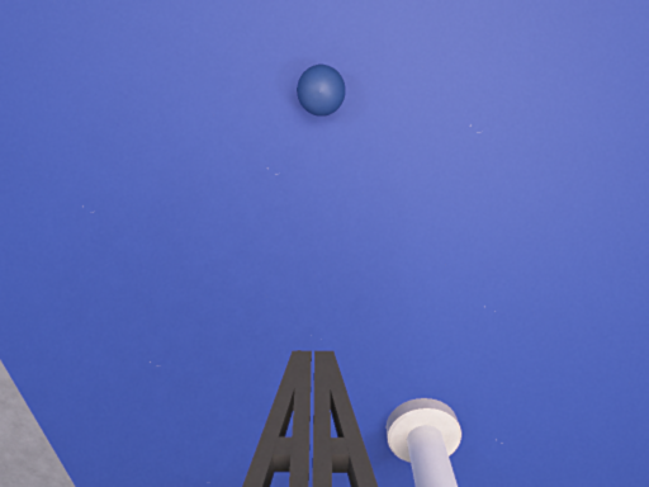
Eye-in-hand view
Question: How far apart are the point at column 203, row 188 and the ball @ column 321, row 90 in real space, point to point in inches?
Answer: 6 inches

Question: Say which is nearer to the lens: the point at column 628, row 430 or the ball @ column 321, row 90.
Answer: the ball @ column 321, row 90

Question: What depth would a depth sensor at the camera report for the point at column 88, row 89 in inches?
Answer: 15 inches

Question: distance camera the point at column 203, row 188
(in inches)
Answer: 17 inches

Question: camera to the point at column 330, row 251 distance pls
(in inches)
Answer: 17 inches

